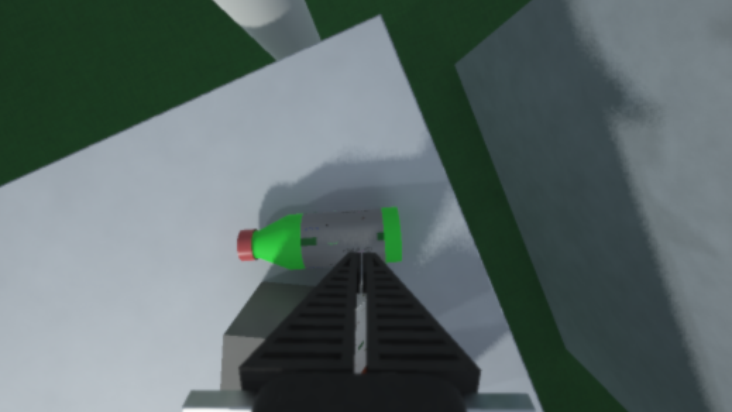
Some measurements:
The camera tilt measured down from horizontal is 80 degrees.
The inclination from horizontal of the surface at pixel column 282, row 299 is 90 degrees.
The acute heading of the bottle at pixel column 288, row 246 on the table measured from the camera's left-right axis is 4 degrees.
